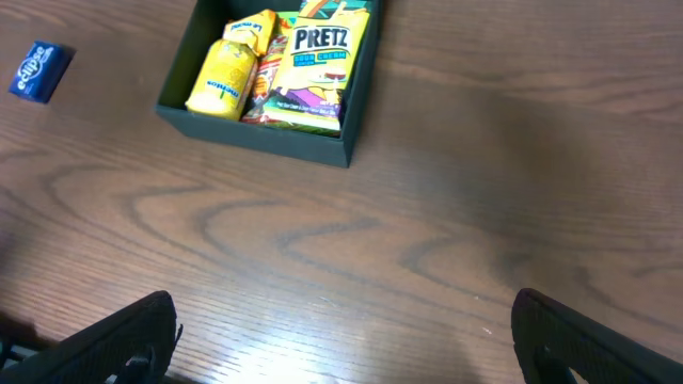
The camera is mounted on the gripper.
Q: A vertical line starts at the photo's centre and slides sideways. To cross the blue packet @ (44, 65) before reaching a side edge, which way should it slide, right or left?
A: Left.
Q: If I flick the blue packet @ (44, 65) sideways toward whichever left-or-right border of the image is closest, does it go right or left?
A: Left.
